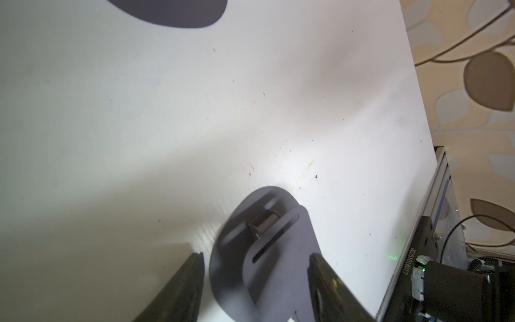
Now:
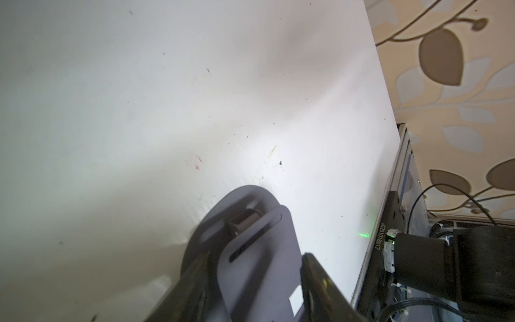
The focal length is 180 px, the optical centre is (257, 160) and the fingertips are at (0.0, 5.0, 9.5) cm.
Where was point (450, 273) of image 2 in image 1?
[489, 312]
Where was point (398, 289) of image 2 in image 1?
[427, 320]
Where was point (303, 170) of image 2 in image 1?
[335, 185]
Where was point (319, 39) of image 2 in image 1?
[358, 62]
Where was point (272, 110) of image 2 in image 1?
[313, 127]
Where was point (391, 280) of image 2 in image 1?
[419, 309]
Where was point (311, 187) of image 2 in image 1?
[342, 203]
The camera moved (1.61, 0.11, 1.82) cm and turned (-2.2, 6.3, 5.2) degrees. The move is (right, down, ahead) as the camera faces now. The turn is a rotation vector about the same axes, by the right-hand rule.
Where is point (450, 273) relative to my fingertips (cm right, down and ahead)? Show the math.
Same point in image 1: (489, 312)
Lens distortion: small
Corrected for the turn = (489, 312) rotated by (2.2, -6.3, -5.2) degrees = (448, 266)
Disparity in y = 266 - 273 = -7 px, too small to triangulate
Depth ≈ 19.9 cm
Right of the camera ≈ 21.5 cm
Down from the camera ≈ 11.7 cm
Offset = (right, down, depth) - fingertips = (21.5, 11.7, 19.9) - (0.0, 5.0, 9.5) = (21.5, 6.7, 10.4) cm
If I closed now, would that point be between the fingertips? no
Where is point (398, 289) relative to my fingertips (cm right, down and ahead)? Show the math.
Same point in image 1: (427, 320)
Lens distortion: small
Corrected for the turn = (427, 320) rotated by (2.2, -6.3, -5.2) degrees = (400, 281)
Disparity in y = 281 - 289 = -8 px, too small to triangulate
Depth ≈ 24.3 cm
Right of the camera ≈ 19.2 cm
Down from the camera ≈ 16.3 cm
Offset = (right, down, depth) - fingertips = (19.2, 16.3, 24.3) - (0.0, 5.0, 9.5) = (19.2, 11.3, 14.8) cm
If I closed now, would that point be between the fingertips? no
